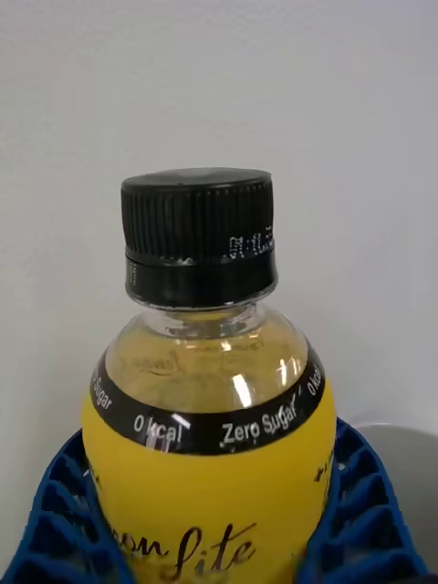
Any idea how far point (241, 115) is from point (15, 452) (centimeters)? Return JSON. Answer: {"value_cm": 25.8}
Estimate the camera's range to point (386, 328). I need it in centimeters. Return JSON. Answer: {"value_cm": 35.2}
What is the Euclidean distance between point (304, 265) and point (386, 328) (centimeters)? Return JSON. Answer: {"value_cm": 13.8}
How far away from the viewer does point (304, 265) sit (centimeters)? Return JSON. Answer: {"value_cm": 27.5}
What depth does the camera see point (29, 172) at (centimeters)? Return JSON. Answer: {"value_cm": 19.3}
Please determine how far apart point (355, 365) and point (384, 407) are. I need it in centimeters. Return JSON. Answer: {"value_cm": 8.7}
